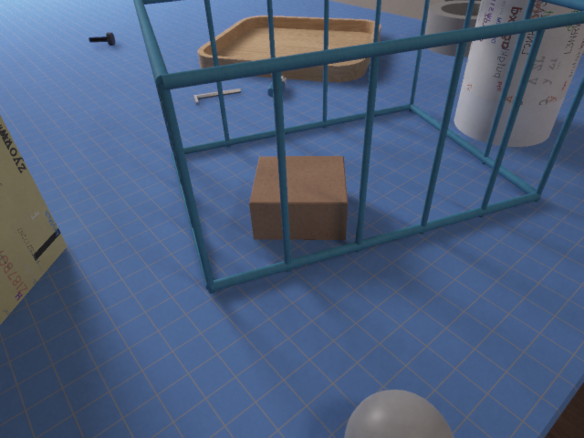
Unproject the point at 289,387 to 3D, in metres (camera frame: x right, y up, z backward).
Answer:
(-0.001, -0.084, -0.207)

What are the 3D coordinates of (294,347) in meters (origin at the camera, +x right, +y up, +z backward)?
(0.001, -0.069, -0.225)

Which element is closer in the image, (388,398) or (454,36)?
(388,398)

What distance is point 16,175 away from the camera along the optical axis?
0.805ft

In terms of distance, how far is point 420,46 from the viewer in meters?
0.202

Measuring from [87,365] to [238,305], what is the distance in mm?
86

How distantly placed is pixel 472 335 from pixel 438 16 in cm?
48.7

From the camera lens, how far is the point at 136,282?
0.266 metres

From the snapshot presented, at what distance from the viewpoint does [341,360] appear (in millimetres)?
217

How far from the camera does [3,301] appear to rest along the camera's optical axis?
9.56 inches

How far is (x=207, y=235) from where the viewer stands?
0.979ft

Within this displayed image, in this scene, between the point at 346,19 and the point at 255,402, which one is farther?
the point at 346,19

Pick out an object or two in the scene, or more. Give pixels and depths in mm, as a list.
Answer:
- hex key (213, 94): 490 mm
- tray (292, 42): 638 mm

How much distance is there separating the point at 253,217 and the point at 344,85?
0.292 metres

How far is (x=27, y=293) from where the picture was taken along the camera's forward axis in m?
0.261

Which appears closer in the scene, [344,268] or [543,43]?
[344,268]

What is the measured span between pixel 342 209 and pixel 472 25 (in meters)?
0.418

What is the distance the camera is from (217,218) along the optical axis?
0.313 m
